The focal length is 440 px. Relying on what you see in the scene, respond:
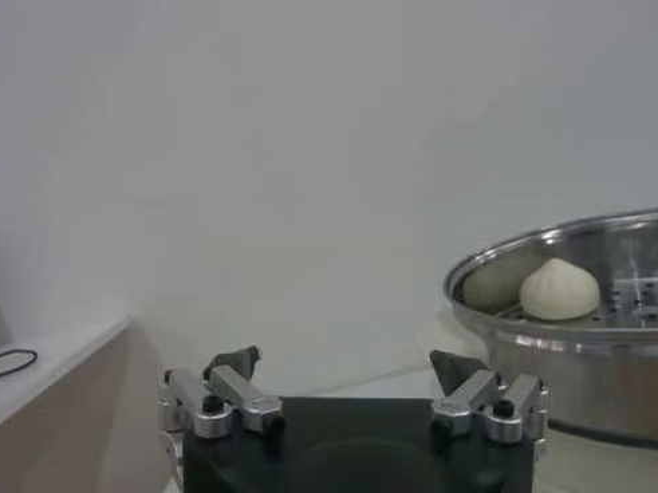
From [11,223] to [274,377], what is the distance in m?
0.509

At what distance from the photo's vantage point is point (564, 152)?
63.1cm

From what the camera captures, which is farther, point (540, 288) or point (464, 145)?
point (464, 145)

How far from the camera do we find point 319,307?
70.9cm

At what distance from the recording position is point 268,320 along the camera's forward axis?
2.361 ft

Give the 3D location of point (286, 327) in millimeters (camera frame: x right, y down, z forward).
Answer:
(-70, 132, 719)

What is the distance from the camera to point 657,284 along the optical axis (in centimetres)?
43.7

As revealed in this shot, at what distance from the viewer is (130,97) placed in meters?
0.678

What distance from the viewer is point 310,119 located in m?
0.659

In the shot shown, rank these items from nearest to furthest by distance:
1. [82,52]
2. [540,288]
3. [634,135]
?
[540,288]
[634,135]
[82,52]

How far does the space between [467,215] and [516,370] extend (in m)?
0.400

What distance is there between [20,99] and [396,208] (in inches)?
24.31

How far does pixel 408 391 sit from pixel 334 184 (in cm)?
33.0

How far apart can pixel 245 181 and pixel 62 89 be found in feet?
1.063

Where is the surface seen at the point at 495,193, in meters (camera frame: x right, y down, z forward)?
(0.246, -0.078, 0.652)

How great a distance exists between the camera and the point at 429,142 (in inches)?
25.50

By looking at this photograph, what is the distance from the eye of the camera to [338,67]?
2.105ft

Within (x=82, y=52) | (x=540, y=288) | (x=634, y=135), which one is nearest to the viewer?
(x=540, y=288)

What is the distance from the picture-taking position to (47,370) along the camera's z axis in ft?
1.760

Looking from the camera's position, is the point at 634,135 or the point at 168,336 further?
the point at 168,336

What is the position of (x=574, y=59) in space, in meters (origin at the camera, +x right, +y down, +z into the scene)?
(0.341, -0.259, 0.608)

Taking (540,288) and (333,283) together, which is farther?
(333,283)

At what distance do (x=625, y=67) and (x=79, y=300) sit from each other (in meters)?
0.909
